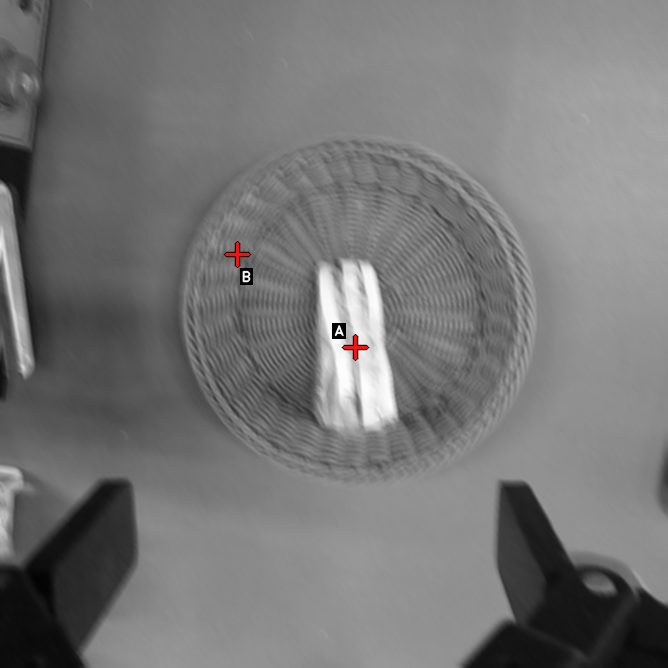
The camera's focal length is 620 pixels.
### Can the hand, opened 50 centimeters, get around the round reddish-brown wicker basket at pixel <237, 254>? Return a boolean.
True

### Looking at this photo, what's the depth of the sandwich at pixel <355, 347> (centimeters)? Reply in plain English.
Approximately 48.1 centimeters.

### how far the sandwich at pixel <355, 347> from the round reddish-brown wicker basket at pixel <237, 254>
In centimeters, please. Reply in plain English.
Around 14.6 centimeters.

